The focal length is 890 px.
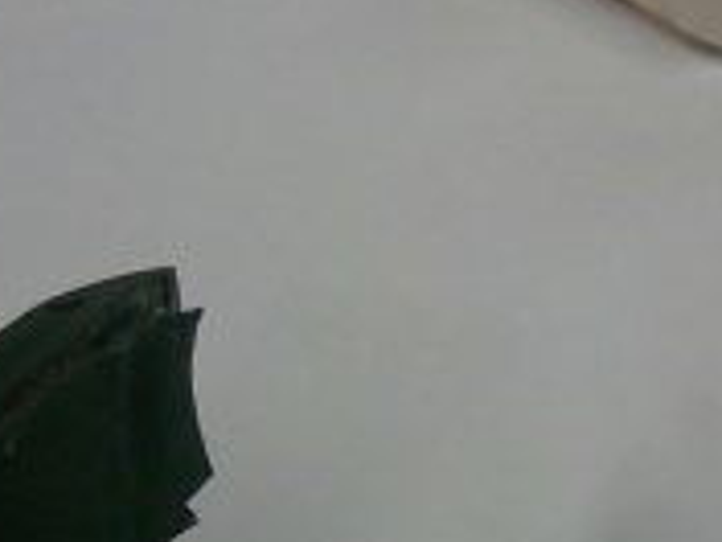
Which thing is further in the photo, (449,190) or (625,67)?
(625,67)

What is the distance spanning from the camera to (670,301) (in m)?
0.23

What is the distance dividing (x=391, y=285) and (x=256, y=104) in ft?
0.24

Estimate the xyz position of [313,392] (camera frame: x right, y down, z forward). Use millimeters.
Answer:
(-9, 25, 191)

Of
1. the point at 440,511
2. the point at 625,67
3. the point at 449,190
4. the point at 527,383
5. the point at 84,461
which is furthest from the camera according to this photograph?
the point at 625,67

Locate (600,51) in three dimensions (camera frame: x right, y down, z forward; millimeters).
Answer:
(87, -80, 313)

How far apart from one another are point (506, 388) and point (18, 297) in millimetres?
103

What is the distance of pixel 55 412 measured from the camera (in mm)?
73

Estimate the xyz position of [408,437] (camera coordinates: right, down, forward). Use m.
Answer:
(0.010, 0.034, 0.186)

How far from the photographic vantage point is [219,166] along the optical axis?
23.9cm

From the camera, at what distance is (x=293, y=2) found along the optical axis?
302mm

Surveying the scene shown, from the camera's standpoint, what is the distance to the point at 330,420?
0.19 metres

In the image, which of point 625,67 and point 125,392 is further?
point 625,67

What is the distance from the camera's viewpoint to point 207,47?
0.28 meters

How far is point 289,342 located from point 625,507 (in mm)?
80

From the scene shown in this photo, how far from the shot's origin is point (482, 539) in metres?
0.17

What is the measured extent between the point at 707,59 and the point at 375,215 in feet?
0.56

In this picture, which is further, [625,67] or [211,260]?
[625,67]

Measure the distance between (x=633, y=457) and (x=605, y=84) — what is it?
0.506 ft

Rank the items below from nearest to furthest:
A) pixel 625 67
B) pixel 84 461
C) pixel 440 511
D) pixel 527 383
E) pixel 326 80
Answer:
pixel 84 461
pixel 440 511
pixel 527 383
pixel 326 80
pixel 625 67

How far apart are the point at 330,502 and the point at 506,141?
133 mm

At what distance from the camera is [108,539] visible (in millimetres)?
80

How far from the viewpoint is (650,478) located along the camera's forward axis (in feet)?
0.61
